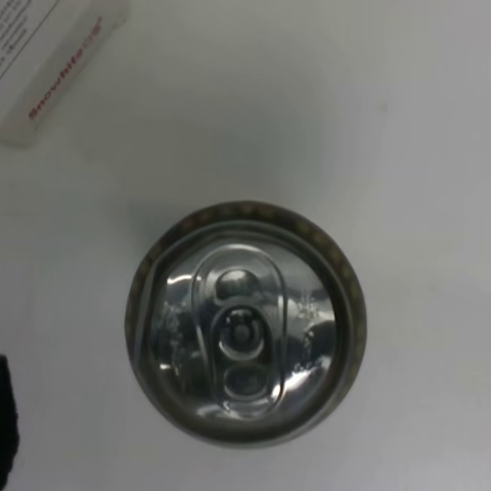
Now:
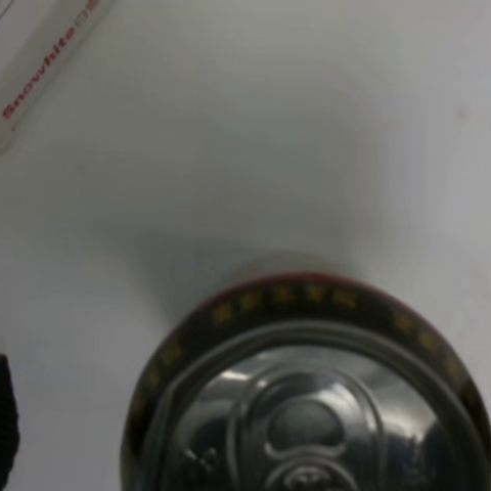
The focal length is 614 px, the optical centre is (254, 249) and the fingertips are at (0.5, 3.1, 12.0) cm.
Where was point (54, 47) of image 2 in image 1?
[67, 64]
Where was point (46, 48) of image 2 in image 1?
[61, 65]
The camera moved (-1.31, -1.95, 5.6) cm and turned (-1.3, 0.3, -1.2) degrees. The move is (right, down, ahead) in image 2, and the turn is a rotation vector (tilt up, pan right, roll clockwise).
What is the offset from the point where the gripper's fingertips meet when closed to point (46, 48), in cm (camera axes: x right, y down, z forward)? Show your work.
Match in image 1: (61, 65)
Lens distortion: small, but the parallax is too slight for a reliable depth
Estimated depth ≈ 18.8 cm
Right of the camera = (x - centre x) * depth / focal length = (46 - 254) * 18.8 / 614 = -6.4 cm
Down from the camera = (y - centre y) * depth / focal length = (48 - 249) * 18.8 / 614 = -6.2 cm
Offset = (right, down, depth) - fingertips = (-6.4, -6.2, 18.8) - (0.5, 3.1, 12.0) = (-6.9, -9.3, 6.8) cm
Is that point where the fingertips would close? no
